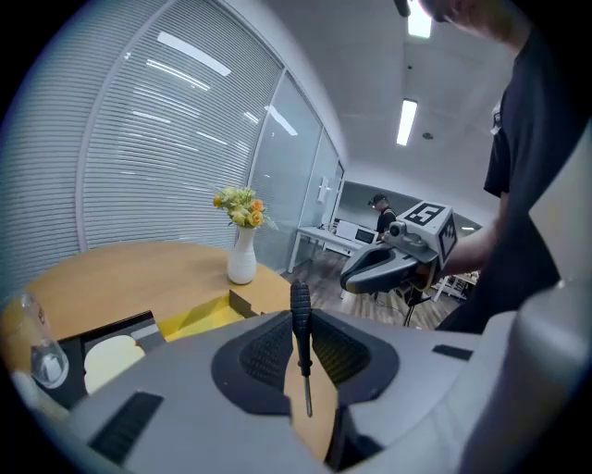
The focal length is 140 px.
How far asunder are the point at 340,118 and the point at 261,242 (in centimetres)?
282.7

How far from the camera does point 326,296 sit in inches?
68.32

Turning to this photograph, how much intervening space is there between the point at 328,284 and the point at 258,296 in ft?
5.940

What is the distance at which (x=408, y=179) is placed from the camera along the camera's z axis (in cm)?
273.5

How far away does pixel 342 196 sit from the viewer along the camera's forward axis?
4.051 m

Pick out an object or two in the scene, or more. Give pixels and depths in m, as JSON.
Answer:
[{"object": "screwdriver", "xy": [301, 319], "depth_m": 0.103}]

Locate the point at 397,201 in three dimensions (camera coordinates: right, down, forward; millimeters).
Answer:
(2906, -1097, 3531)

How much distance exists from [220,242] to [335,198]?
3127 millimetres

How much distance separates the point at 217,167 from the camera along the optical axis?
822 millimetres

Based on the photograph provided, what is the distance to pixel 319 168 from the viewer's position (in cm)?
212.0

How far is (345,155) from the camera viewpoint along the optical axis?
10.012 feet

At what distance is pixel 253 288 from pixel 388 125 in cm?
354.9

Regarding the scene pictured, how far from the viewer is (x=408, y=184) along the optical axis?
275.1 centimetres

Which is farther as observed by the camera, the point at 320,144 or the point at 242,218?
the point at 320,144

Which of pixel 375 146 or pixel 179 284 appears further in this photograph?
pixel 375 146

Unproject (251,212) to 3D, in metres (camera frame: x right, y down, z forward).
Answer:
(-0.127, -0.070, 0.357)

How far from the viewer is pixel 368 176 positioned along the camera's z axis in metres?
3.207
